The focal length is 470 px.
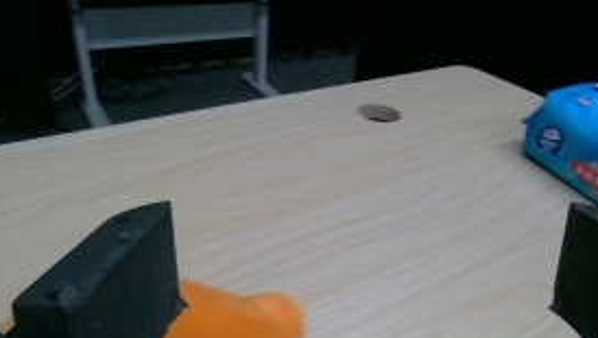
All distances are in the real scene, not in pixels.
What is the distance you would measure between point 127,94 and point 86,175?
1802 millimetres

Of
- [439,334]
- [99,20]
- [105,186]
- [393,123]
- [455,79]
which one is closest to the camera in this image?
[439,334]

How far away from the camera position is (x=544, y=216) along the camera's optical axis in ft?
1.240

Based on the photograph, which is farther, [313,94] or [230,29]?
[230,29]

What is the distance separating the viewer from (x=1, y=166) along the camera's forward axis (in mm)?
391

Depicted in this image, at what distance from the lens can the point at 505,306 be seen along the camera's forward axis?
291 mm

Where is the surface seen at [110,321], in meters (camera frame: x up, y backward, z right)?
(-0.022, -0.069, -0.028)

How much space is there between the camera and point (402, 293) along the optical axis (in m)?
0.297

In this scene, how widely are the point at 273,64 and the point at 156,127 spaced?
2114mm

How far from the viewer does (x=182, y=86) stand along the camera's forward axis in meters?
2.190

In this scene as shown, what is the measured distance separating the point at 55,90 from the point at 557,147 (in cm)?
192.3

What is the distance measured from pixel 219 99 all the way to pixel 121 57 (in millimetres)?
476

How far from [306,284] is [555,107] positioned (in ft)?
0.975

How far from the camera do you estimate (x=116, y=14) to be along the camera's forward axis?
1.803 meters

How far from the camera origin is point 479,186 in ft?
1.354

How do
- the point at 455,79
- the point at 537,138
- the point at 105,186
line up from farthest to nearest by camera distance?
the point at 455,79
the point at 537,138
the point at 105,186

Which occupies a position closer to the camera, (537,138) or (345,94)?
(537,138)

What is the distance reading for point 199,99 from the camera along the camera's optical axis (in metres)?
2.082

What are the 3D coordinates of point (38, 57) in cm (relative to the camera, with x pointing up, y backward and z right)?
(32.8, -145.1, -77.0)

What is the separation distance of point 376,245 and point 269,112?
0.746 ft

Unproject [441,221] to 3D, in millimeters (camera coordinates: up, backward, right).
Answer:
(-41, -365, 113)

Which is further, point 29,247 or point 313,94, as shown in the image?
point 313,94

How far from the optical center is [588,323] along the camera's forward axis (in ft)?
0.279
